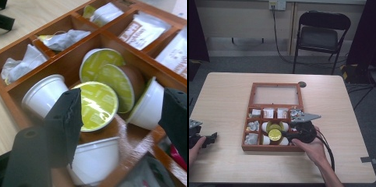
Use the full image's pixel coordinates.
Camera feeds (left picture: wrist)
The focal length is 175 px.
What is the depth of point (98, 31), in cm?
20.8
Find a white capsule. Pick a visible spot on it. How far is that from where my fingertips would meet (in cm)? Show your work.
Where the fingertips would meet: pixel (121, 100), depth ≈ 11.2 cm
White capsule: pixel (146, 105), depth ≈ 14.6 cm
Forward = object depth - fingertip depth = 14.6 - 11.2 = 3.4 cm
Right of the fingertips ≈ 2.4 cm
Down from the fingertips ≈ 0.6 cm
Distance = sqrt(forward^2 + right^2 + down^2) = sqrt(3.4^2 + 2.4^2 + 0.6^2) = 4.2 cm
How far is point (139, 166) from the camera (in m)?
0.116
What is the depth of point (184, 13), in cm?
28.9
